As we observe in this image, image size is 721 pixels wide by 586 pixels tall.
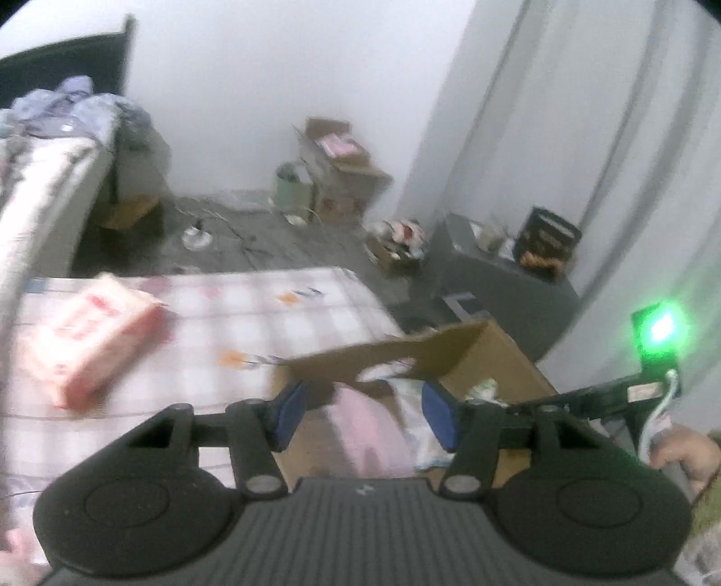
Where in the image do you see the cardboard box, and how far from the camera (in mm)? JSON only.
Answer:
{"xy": [490, 357], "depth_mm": 400}

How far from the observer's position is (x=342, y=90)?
1.482m

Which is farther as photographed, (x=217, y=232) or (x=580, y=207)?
(x=217, y=232)

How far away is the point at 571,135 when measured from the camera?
991 millimetres

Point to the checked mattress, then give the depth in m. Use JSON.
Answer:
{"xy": [252, 306], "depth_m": 0.459}

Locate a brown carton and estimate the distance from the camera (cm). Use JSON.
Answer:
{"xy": [342, 170], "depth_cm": 139.7}

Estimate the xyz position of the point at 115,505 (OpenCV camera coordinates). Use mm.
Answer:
(-48, 38, 41)

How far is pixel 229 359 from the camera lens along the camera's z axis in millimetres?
379

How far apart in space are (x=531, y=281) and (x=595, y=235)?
0.355m

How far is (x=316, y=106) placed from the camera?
58.89 inches

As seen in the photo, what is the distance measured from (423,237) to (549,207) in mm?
616

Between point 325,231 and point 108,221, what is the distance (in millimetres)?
1024

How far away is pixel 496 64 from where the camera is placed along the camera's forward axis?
113.2 cm

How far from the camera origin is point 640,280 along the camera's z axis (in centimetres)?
85.3

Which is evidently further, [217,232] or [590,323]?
[217,232]

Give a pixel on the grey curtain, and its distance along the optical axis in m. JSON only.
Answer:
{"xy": [586, 134], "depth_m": 0.940}

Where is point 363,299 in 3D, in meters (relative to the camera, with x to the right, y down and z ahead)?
(-0.007, -0.009, 0.545)

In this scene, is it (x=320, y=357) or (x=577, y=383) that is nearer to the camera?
(x=320, y=357)

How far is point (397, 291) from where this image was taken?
1.418m

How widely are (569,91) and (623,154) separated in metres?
0.342

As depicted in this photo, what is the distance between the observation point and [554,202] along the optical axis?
111.9 cm

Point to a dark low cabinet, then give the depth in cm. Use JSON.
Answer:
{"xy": [504, 279], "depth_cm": 99.3}
